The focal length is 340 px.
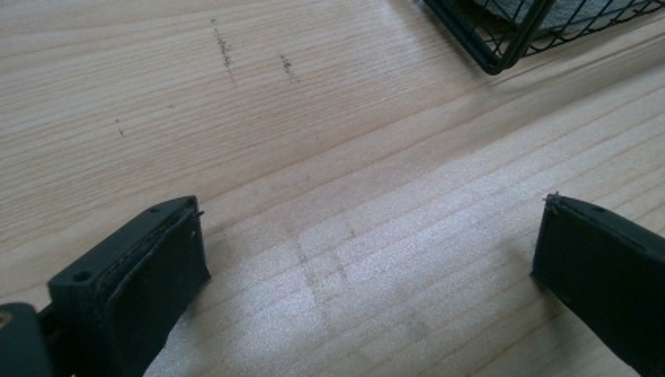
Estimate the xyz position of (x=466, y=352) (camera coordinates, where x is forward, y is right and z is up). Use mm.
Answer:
(88, 35, -43)

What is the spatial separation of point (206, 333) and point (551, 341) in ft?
0.301

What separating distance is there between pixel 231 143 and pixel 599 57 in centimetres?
14.8

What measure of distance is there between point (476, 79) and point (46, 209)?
157 mm

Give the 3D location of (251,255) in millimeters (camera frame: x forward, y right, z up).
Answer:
(101, -24, -20)

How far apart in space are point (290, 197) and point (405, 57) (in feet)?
0.246

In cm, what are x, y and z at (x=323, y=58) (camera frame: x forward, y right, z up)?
(13.7, -0.4, 5.2)

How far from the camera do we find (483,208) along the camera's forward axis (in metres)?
0.106

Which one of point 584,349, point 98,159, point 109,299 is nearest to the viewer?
point 109,299

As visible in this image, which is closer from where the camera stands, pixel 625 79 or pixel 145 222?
pixel 145 222

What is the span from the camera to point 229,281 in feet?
0.320

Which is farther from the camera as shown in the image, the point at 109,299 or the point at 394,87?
the point at 394,87

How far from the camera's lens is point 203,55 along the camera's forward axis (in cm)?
13.8

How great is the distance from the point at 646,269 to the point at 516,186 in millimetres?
52

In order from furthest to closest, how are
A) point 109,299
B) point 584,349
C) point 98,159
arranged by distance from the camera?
point 98,159 → point 584,349 → point 109,299

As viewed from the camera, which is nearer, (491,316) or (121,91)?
(491,316)

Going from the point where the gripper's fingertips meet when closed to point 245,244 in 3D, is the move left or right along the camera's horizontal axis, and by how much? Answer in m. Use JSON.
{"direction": "left", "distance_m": 0.036}

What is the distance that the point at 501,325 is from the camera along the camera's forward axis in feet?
0.299

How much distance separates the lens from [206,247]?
4.02 inches

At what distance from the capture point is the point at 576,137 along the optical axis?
118mm

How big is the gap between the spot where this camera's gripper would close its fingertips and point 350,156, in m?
0.019

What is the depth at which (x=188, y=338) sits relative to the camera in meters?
0.091

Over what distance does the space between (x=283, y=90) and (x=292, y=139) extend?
0.023m

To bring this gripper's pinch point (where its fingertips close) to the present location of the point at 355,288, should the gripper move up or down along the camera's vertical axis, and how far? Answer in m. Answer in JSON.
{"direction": "down", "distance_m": 0.021}

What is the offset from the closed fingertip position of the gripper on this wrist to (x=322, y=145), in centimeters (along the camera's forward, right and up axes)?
(0.5, -1.3, 2.2)

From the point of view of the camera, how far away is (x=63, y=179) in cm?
11.3

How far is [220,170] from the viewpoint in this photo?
11.4cm
